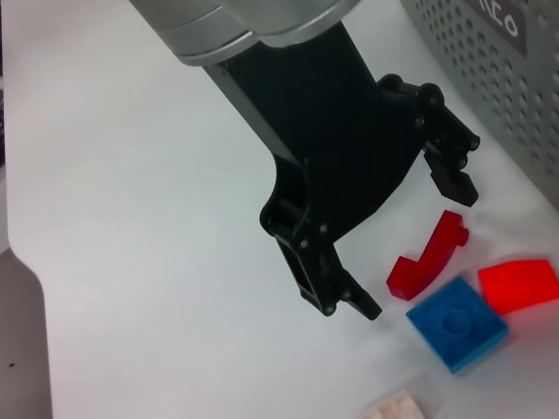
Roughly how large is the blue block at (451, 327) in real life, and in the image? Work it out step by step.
Physical size ≈ 3.0 cm
Edges: (430, 344), (484, 303)
Apparent size = √((484 − 430)² + (344 − 303)²) = 68 px
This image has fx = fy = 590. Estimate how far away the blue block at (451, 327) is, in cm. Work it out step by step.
Depth = focal length × physical size / apparent size = 590 × 3.0 / 68 = 26.0 cm
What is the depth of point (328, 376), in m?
0.28
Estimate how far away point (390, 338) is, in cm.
27.9
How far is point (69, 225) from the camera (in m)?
0.39
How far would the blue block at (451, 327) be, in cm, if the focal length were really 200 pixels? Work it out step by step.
Depth = focal length × physical size / apparent size = 200 × 3.0 / 68 = 8.8 cm
